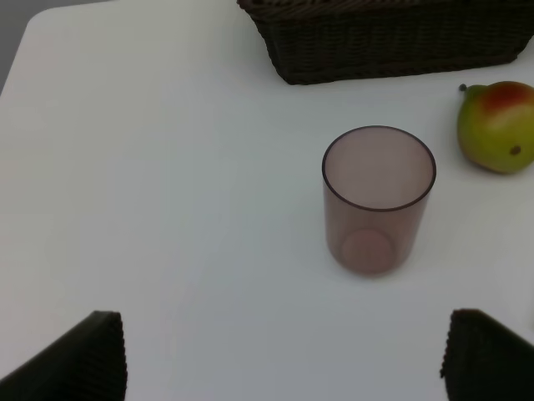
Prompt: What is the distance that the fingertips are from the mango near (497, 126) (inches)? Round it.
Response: 11

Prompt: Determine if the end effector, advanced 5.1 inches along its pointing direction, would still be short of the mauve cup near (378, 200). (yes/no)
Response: Yes

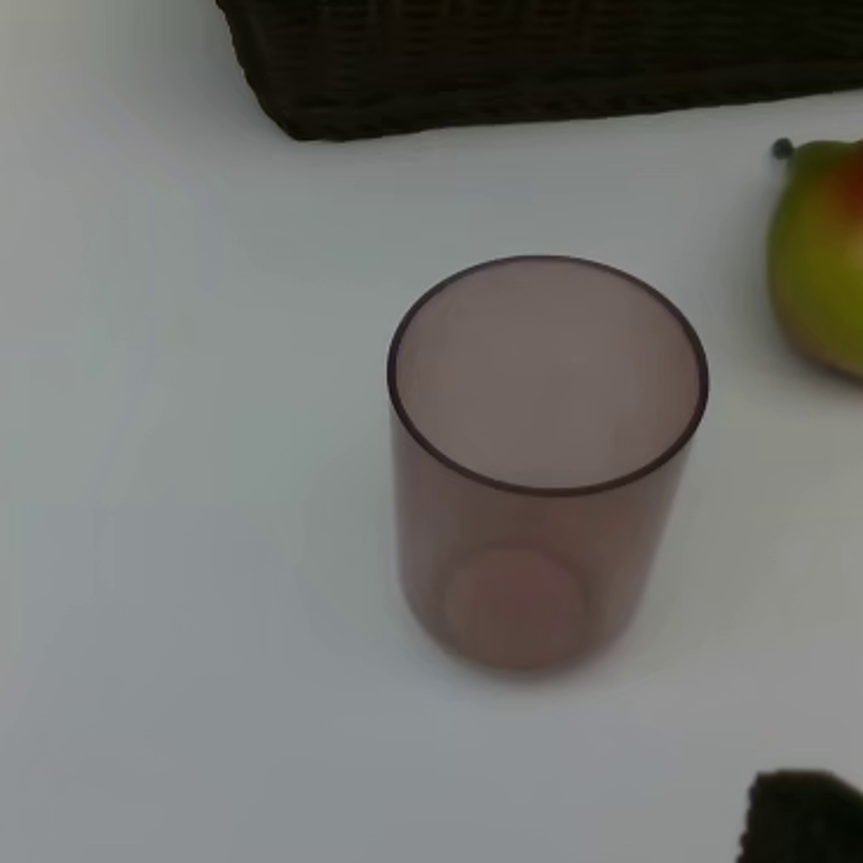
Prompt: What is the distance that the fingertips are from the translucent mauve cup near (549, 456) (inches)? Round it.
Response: 9

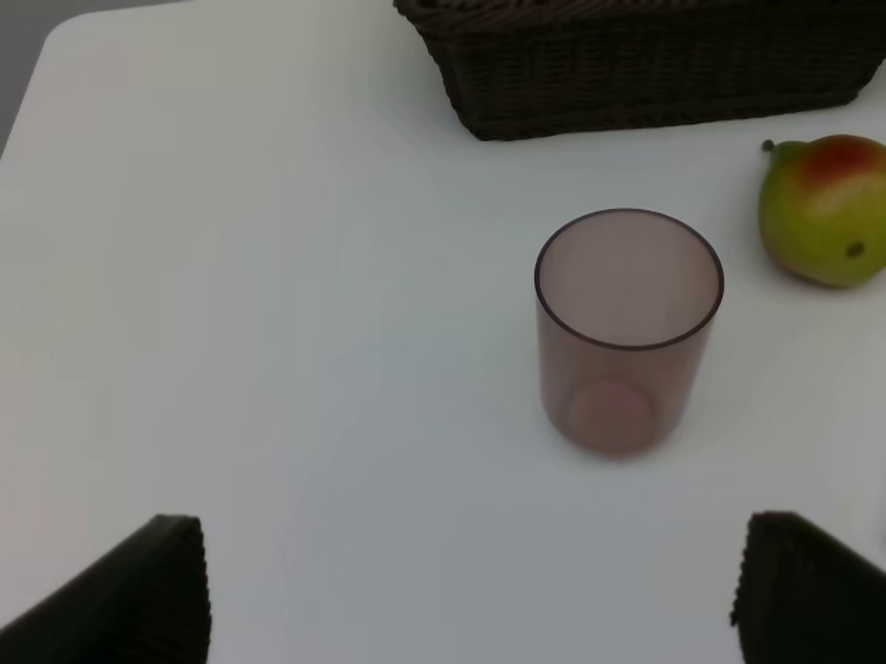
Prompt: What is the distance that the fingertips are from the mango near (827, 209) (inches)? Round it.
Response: 11

